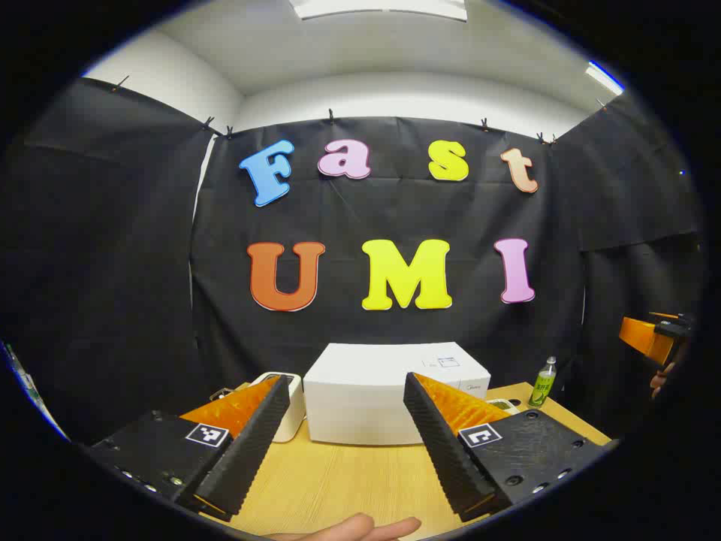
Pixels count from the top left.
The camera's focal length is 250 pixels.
The spot at (416, 331) and the closed white box-shaped microwave oven at (391, 391): which is further from the camera?
Answer: The spot at (416, 331).
Depth ordering question: the spot at (245, 237) in front of the spot at (378, 357) relative to the camera?
Answer: no
If I drew a straight line from the spot at (416, 331) to the closed white box-shaped microwave oven at (391, 391), how long would it be? A rough figure will do.
Answer: About 463 mm apart.
closer to camera: the spot at (375, 427) or the spot at (379, 97)?
Answer: That would be the spot at (375, 427).
Quick one: depth of the spot at (424, 318)? A rough figure will do.
Answer: It's 851 mm away.
How far is the spot at (375, 427) to the spot at (378, 357)? A rough figure will do.
Answer: Approximately 212 mm.
Please verify whether the lens is less than 2000 mm from the spot at (395, 276).
Answer: yes
